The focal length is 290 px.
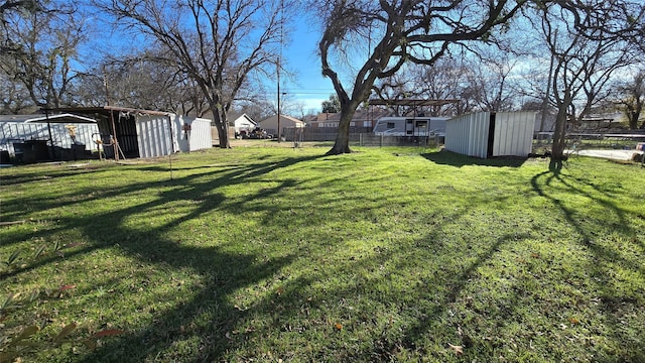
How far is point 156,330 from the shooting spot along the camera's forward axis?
6.69 ft

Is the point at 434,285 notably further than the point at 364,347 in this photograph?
Yes

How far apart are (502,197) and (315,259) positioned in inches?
167

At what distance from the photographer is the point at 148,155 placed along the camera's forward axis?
1409cm

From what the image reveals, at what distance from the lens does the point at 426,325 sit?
2086mm

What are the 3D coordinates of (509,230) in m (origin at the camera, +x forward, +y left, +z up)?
(3.79, -2.47, -0.65)

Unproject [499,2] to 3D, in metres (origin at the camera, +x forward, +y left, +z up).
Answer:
(9.24, -5.70, 5.77)

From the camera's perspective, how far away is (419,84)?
1453 inches

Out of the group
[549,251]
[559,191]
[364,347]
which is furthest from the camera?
[559,191]

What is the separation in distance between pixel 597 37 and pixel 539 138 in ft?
35.0

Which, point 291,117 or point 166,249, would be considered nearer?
point 166,249

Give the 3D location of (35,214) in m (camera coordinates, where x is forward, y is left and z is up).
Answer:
(4.58, 4.58, -0.52)

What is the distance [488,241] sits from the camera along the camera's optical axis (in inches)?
136

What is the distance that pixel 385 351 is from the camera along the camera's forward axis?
188 centimetres

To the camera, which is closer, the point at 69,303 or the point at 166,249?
the point at 69,303

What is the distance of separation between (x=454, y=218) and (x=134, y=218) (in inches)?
192

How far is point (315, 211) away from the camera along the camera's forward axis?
4.76 m

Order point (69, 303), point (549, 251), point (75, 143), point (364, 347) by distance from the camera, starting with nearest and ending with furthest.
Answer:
point (364, 347) < point (69, 303) < point (549, 251) < point (75, 143)

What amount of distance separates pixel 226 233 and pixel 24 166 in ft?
37.6

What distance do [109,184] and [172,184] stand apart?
1482mm

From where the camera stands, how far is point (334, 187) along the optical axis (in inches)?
255

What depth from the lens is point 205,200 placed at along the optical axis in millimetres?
5527

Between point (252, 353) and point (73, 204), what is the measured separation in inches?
209
